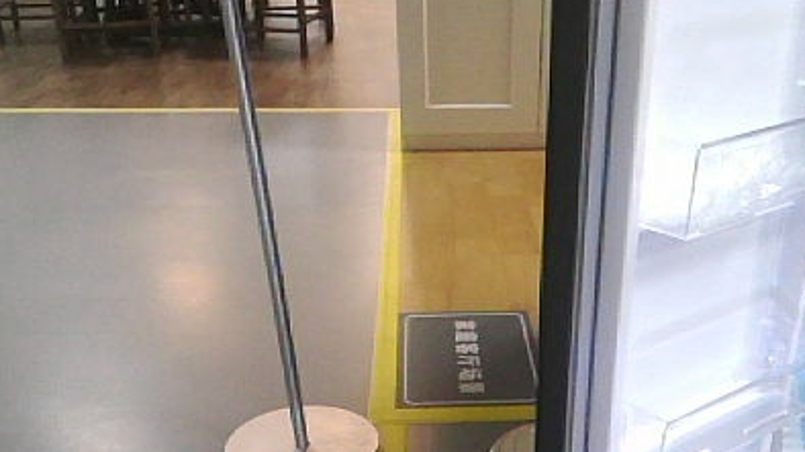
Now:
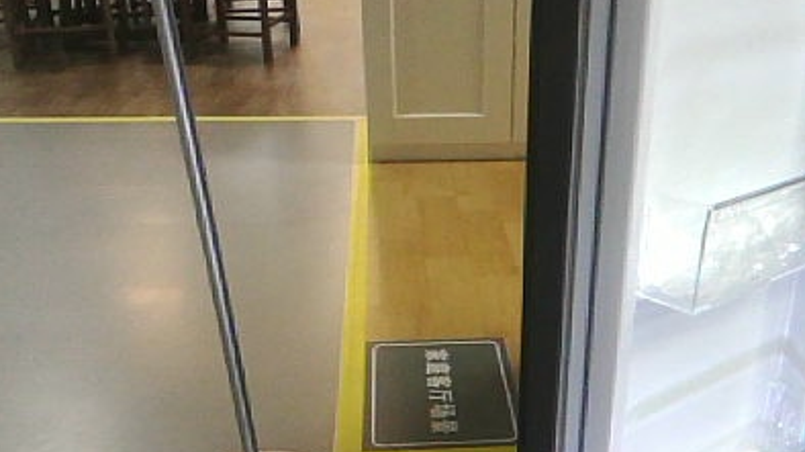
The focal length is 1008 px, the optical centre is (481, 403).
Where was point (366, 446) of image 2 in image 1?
[399, 404]
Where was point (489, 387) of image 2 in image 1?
[513, 354]
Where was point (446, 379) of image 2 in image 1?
[474, 346]
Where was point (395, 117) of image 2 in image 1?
[427, 108]
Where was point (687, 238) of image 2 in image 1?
[682, 176]
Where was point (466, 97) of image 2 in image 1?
[495, 88]
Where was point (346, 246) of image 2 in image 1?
[379, 227]
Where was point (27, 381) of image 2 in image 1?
[86, 343]
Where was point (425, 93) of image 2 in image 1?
[456, 84]
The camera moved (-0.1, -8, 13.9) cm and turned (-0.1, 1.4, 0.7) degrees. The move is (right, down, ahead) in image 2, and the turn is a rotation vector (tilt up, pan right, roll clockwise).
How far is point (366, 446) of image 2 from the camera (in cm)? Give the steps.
Match in image 1: (399, 404)
Lens distortion: small
With the camera's turn undone = (399, 404) rotated by (0.1, -1.4, -0.7) degrees = (374, 403)
Shift in y = 403 - 446 = -43 px
Pixels from centre = 403 - 403 = 0 px
Depth = (focal length · move down - pixels from centre · move ahead) / shift = (1008 · (-8) - 0 · 13.9) / (-43) = (-8064 - 0) / (-43) = -8064 / (-43) = 187.5 cm
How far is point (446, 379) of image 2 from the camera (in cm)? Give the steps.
Match in image 1: (474, 346)
Lens distortion: small
With the camera's turn undone = (474, 346) rotated by (0.1, -1.4, -0.7) degrees = (449, 344)
Shift in y = 344 - 379 = -35 px
Pixels from centre = 344 - 403 = -59 px
Depth = (focal length · move down - pixels from centre · move ahead) / shift = (1008 · (-8) - (-59) · 13.9) / (-35) = (-8064 - (-820.1)) / (-35) = -7243.9 / (-35) = 207.0 cm
